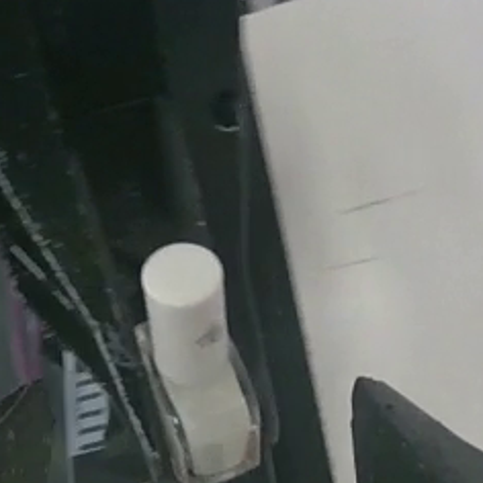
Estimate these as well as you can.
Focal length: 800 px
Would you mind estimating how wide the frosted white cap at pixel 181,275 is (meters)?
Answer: 0.015 m
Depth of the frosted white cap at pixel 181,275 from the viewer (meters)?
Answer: 0.157 m
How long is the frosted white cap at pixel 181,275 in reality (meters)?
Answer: 0.030 m
